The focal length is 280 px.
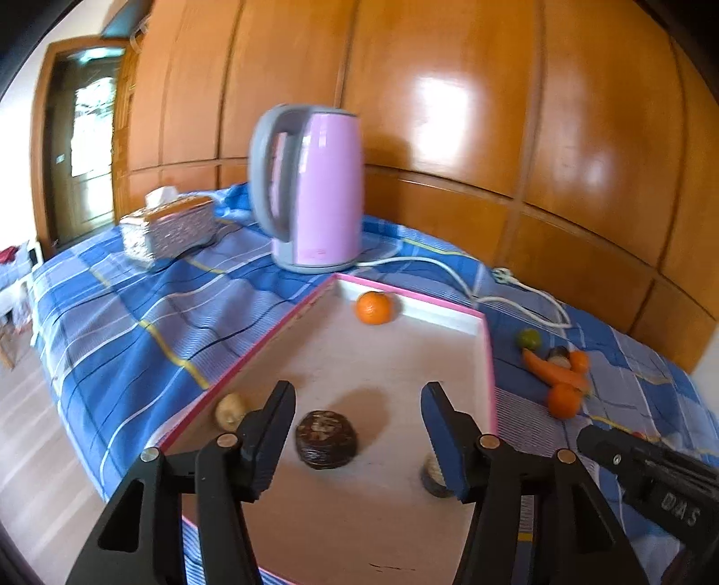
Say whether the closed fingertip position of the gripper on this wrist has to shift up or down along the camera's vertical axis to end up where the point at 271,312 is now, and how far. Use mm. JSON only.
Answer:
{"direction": "up", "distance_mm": 36}

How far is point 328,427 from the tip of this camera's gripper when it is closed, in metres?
0.051

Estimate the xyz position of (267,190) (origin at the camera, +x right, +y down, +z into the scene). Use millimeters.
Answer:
(-107, -148, 296)

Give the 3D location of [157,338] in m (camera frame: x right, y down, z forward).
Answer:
(-0.205, 0.025, 0.229)

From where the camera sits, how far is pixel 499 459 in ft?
0.214

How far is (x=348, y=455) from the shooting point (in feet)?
0.500

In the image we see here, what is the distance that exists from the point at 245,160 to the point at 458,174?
1.763 ft

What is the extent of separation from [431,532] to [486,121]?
584mm

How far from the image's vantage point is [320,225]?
36.5cm

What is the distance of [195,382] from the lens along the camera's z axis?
192 mm

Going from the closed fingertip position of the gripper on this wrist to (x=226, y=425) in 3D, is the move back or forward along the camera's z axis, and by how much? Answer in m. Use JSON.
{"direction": "forward", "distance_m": 0.031}

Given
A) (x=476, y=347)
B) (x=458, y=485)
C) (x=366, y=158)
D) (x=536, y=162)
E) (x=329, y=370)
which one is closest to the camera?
(x=458, y=485)

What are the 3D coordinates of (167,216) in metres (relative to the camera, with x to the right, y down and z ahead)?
(-0.318, -0.163, 0.362)

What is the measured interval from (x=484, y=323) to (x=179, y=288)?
0.389 meters

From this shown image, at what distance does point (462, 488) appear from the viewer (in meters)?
0.062

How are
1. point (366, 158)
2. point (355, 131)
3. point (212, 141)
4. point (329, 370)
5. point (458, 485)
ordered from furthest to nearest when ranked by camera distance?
1. point (212, 141)
2. point (366, 158)
3. point (355, 131)
4. point (329, 370)
5. point (458, 485)

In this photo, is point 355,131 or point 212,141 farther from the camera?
point 212,141

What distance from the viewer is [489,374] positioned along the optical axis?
0.215m

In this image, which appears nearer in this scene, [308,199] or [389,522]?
[389,522]

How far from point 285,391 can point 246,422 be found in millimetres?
24

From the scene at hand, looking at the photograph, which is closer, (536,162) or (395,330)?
(395,330)

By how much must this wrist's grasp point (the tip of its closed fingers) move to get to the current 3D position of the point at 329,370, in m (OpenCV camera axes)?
(-0.024, 0.015, 0.108)

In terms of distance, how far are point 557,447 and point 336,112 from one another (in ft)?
1.505

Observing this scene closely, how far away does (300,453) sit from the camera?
0.492ft

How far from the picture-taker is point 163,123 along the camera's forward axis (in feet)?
2.108

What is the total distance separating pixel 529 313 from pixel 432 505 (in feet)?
1.080

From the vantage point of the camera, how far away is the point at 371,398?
0.217 metres
